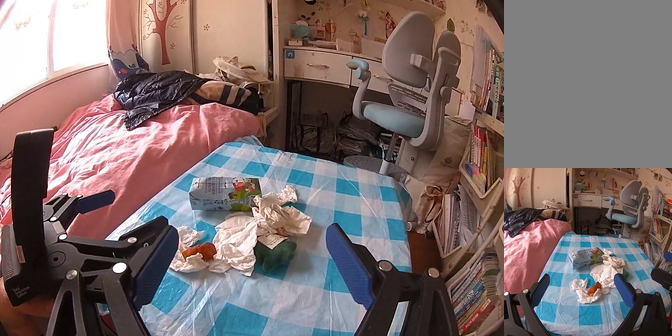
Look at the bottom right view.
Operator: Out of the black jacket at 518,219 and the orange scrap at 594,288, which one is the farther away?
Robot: black jacket
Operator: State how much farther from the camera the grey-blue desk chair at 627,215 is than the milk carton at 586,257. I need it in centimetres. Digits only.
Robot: 40.8
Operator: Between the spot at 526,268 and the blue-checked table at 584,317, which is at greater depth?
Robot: spot at 526,268
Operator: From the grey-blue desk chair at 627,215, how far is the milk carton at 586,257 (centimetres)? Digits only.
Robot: 69.2
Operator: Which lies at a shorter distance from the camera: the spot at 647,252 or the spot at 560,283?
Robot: spot at 560,283
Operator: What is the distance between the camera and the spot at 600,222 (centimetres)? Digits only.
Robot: 150.6
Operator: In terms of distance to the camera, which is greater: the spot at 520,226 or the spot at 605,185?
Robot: spot at 605,185
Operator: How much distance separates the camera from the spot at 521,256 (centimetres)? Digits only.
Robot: 22.5
